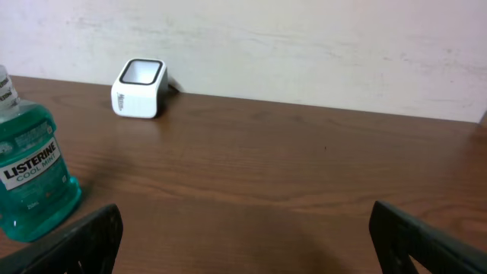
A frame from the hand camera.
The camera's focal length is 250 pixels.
By how much, and which way, is the green mouthwash bottle at pixel (39, 189) off to the side of the gripper? [centimeters] A rough figure will do. Tell me briefly. Close to 20 centimeters left.
Report the distance the green mouthwash bottle at pixel (39, 189) lies ahead of the fingertips along the gripper's heading. [centimeters] A rough figure will do. Tell me briefly. Roughly 12 centimeters ahead of the tips.
